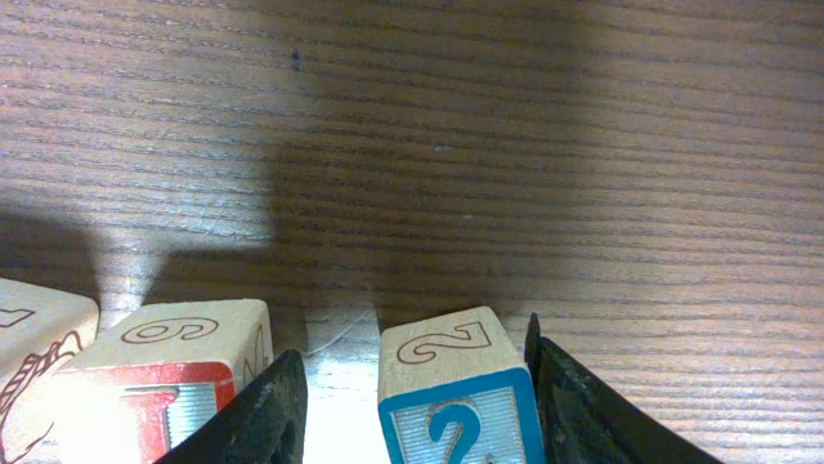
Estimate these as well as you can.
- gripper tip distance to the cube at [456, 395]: 2.1 cm
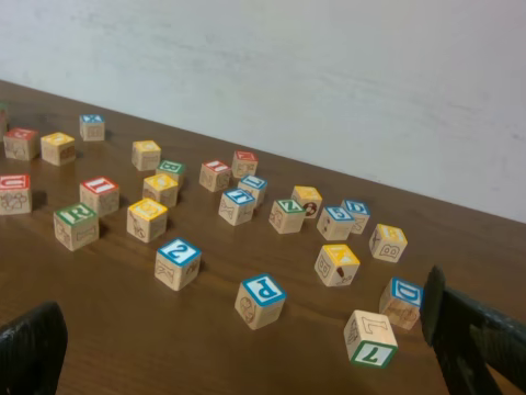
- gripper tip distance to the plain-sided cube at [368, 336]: 22.5 cm
